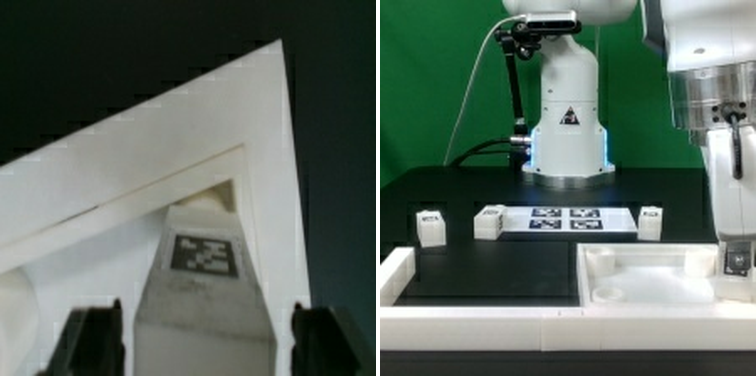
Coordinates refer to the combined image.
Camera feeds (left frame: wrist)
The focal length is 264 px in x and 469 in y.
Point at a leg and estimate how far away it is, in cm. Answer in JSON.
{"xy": [207, 269], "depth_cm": 7.9}
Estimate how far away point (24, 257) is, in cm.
12.3
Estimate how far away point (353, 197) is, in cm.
14.3
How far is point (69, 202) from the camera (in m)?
0.12
